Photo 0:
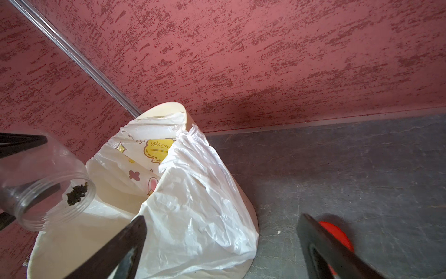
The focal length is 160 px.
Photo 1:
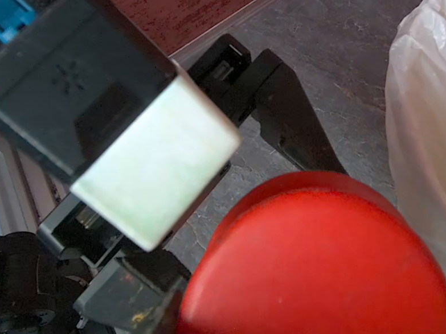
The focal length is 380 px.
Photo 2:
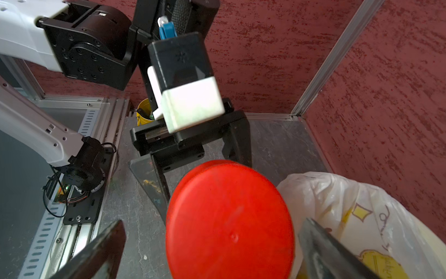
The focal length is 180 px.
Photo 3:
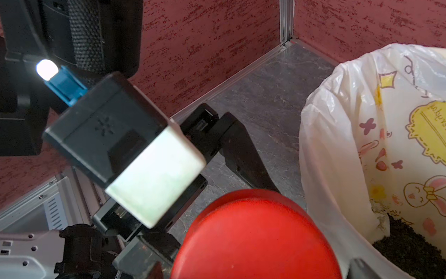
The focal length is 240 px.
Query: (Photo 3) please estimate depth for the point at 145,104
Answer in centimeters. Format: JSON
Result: {"estimate_cm": 9.4}
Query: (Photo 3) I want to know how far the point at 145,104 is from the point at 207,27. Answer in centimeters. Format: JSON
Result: {"estimate_cm": 63.4}
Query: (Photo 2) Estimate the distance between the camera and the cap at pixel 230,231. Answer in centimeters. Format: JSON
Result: {"estimate_cm": 8.6}
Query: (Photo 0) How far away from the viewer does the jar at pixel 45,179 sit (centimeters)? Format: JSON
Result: {"estimate_cm": 17.0}
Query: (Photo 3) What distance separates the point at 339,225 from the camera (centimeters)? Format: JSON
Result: {"estimate_cm": 18.7}
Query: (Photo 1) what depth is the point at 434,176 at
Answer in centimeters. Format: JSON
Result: {"estimate_cm": 18.1}
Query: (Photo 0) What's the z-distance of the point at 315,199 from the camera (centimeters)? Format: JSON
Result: {"estimate_cm": 33.6}
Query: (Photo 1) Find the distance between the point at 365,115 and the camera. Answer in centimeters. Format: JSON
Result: {"estimate_cm": 52.8}
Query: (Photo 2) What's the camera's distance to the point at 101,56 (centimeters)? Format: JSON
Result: {"estimate_cm": 16.8}
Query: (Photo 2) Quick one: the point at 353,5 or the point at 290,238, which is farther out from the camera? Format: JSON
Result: {"estimate": "point at 353,5"}
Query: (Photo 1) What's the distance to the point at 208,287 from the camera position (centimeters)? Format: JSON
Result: {"estimate_cm": 8.7}
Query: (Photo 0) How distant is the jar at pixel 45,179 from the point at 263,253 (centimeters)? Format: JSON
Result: {"estimate_cm": 36.9}
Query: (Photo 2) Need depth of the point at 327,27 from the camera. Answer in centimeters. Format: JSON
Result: {"estimate_cm": 58.6}
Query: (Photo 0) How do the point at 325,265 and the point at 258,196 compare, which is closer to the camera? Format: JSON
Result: {"estimate": "point at 325,265"}
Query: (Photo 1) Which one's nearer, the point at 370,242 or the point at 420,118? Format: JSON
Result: {"estimate": "point at 370,242"}
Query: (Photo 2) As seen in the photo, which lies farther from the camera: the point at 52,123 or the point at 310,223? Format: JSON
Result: {"estimate": "point at 52,123"}
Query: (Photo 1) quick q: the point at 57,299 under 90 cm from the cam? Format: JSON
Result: {"estimate": true}
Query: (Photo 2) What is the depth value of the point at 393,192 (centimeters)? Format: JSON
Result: {"estimate_cm": 52.3}
